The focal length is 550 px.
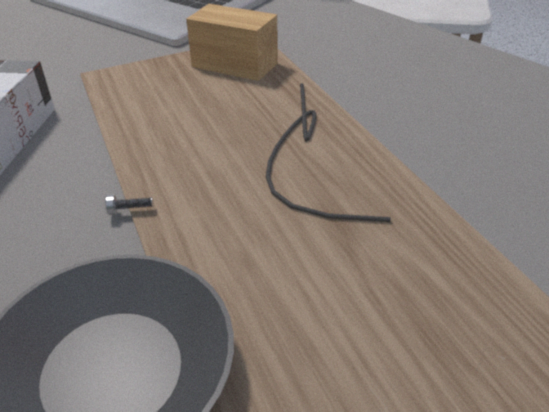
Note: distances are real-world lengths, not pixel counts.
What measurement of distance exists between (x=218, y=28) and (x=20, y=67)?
0.197 meters

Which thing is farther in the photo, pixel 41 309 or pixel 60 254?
pixel 60 254

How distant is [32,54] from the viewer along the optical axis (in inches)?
25.51

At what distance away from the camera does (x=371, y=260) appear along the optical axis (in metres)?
0.375

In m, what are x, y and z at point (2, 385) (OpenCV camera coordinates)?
(-0.145, 0.096, 0.285)

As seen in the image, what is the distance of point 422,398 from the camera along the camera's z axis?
297 millimetres

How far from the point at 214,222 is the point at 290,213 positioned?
5.7cm

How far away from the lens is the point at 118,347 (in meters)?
0.317

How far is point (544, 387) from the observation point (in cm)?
30.3

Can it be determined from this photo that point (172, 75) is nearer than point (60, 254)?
No

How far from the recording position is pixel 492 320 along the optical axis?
33.7 centimetres

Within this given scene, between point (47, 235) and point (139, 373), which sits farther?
point (47, 235)

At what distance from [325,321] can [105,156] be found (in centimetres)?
25.7

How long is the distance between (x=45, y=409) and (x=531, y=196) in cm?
36.5

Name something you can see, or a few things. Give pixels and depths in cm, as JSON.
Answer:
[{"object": "block", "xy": [233, 41], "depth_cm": 56.1}, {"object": "bolt", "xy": [126, 203], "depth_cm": 40.9}]

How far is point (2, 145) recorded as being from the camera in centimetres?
45.9

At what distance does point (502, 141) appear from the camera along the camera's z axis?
1.600 ft

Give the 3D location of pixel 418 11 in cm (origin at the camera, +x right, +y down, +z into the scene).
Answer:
(33.5, -45.2, 130.7)
